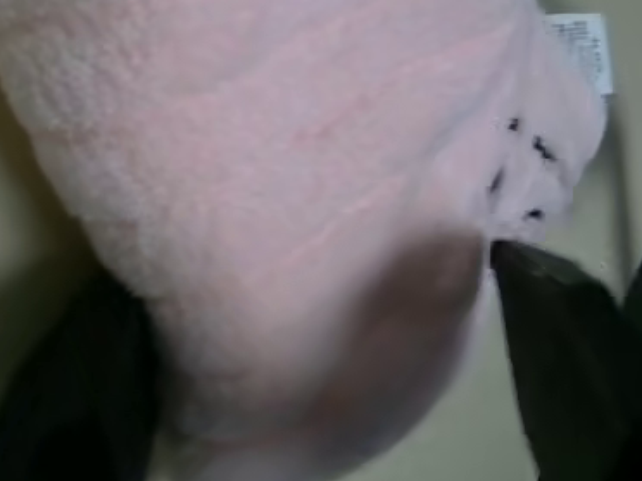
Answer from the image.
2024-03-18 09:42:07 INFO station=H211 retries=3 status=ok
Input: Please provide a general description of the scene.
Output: A soft, fuzzy, pale pink item with several small black marks and a white tag fills much of the view. Dark gripper fingers appear on either side of it, and a plain, pale surface lies behind. The image is somewhat blurred.
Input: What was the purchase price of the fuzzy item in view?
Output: The purchase price cannot be determined from the photo.
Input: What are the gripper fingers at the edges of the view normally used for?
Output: Grasping and holding objects.
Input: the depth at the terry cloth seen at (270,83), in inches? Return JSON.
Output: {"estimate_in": 3.7}
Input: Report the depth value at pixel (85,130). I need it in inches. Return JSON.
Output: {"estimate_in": 3.4}
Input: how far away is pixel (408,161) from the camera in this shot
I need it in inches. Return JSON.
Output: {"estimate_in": 4.5}
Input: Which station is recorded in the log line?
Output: The station recorded in the log line is H211.
